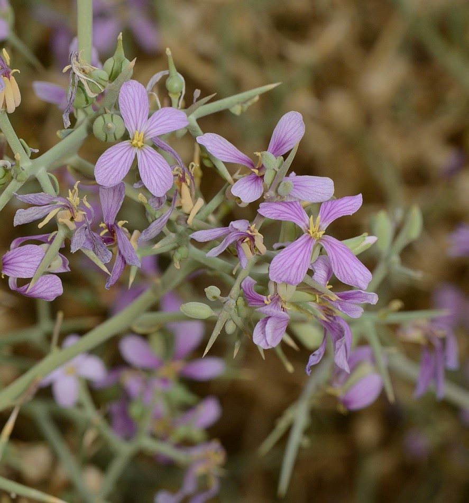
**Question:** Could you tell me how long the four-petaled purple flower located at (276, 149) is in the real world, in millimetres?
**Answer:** 23mm

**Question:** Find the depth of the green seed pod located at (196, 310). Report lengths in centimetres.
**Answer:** 14.9cm

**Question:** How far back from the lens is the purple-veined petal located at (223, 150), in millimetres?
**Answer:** 150mm

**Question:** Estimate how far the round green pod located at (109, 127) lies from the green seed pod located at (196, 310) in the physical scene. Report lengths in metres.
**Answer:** 0.033m

